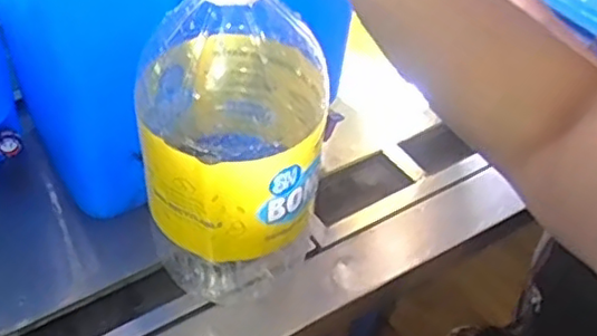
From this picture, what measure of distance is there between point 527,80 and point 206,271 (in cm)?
48.3

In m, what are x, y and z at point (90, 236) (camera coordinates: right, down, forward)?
(-0.287, 0.095, 0.904)

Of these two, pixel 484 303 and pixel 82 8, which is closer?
pixel 82 8

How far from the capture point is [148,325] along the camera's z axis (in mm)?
841

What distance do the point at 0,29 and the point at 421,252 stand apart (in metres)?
0.643

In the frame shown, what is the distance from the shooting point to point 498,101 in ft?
1.348

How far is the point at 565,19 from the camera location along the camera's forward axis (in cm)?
136.6

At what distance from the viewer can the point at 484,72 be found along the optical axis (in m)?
0.415

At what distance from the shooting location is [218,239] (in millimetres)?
715

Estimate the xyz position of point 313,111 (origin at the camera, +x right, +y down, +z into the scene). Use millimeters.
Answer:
(14, -65, 780)

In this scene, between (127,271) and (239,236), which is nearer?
(239,236)

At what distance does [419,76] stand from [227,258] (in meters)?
0.368

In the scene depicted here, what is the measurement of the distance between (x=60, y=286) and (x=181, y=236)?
0.237 metres

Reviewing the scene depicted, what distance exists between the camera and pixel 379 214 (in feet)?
3.265

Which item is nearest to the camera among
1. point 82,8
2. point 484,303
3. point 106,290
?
point 82,8

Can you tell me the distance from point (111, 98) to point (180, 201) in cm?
16.4

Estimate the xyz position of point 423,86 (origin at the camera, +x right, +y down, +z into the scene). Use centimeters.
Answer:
(7.6, -5.1, 44.0)

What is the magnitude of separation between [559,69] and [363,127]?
2.240 ft

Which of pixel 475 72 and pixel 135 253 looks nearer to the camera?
pixel 475 72

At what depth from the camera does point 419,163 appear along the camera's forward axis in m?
1.066

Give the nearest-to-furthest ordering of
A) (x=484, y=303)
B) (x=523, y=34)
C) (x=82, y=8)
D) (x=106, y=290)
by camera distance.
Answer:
(x=523, y=34), (x=82, y=8), (x=106, y=290), (x=484, y=303)

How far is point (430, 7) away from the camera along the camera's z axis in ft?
1.414

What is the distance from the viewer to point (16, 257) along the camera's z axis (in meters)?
0.895
